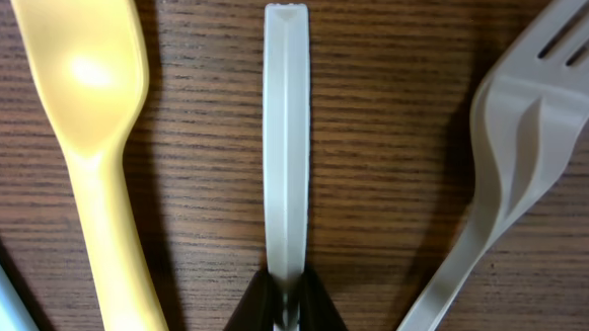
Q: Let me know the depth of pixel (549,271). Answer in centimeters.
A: Somewhere near 9 cm.
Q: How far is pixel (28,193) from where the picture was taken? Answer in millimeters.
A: Around 88 mm.
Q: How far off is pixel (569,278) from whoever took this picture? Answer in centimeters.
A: I'd say 9 cm.
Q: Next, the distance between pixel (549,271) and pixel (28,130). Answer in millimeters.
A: I'd say 146 mm.
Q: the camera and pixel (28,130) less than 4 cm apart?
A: No
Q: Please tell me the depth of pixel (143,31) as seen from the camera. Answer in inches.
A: Roughly 3 in.
